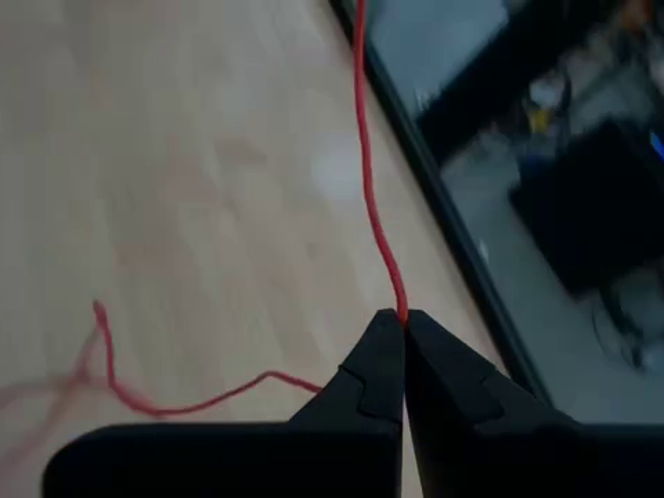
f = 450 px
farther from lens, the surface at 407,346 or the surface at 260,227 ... surface at 260,227
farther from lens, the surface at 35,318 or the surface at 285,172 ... surface at 285,172
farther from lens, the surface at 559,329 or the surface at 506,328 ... surface at 559,329
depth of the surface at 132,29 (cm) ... 38
